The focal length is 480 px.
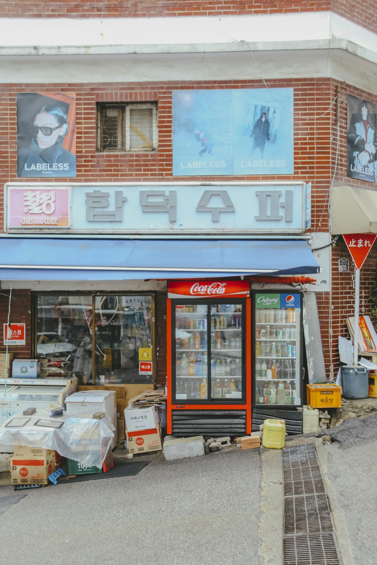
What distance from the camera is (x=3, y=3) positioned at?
8.96 metres

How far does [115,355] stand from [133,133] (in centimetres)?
425

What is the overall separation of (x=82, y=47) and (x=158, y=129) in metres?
1.92

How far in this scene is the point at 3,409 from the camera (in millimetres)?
8594

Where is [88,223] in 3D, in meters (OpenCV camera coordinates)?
(-1.81, -1.06, 8.73)

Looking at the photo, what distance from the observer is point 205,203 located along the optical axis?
8617mm

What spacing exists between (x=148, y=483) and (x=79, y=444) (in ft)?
4.35

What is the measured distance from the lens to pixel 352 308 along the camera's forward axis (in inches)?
359

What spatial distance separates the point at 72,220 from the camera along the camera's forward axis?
28.8 ft

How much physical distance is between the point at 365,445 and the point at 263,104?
5994 millimetres

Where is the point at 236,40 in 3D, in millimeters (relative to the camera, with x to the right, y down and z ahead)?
(857, -4312, 8602)

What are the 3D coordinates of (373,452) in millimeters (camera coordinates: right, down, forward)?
(2618, 2405, 6816)

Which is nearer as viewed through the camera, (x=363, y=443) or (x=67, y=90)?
(x=363, y=443)

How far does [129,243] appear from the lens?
8.49m

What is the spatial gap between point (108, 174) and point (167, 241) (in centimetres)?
176

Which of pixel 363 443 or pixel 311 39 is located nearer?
pixel 363 443

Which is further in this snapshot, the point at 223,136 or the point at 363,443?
the point at 223,136

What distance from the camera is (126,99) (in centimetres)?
895

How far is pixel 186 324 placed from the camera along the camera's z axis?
840cm

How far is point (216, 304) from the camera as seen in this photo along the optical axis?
27.1 feet

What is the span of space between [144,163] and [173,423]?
470 centimetres
